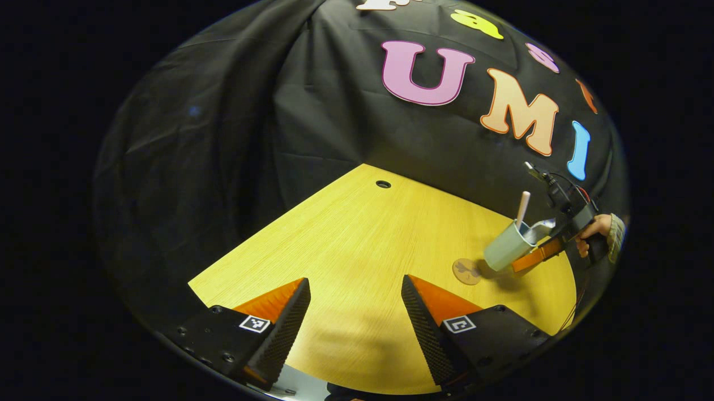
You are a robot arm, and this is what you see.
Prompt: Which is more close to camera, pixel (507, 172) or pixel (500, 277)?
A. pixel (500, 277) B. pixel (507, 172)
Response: A. pixel (500, 277)

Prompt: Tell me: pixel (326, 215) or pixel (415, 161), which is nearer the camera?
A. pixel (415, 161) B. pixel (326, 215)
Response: B. pixel (326, 215)

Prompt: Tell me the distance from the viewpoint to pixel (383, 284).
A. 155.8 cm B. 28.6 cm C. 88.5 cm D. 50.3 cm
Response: B. 28.6 cm

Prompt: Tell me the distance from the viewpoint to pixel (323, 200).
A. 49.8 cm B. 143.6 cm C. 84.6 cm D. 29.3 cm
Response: A. 49.8 cm

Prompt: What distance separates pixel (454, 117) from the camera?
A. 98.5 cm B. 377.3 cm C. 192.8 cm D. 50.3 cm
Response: D. 50.3 cm

